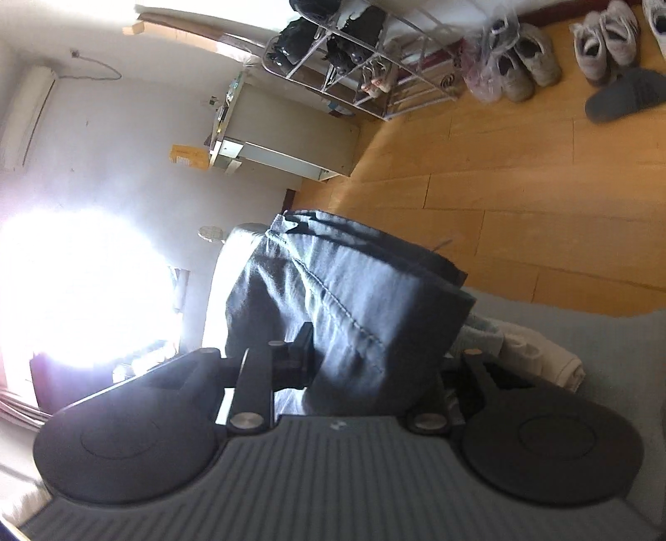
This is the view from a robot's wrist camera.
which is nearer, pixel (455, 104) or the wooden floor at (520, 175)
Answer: wooden floor at (520, 175)
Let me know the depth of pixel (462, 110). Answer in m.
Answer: 0.909
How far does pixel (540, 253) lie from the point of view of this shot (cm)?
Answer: 61.0
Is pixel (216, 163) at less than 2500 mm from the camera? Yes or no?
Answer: Yes.
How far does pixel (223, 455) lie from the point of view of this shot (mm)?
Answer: 47
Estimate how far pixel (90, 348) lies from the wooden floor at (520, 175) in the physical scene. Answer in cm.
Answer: 337.6
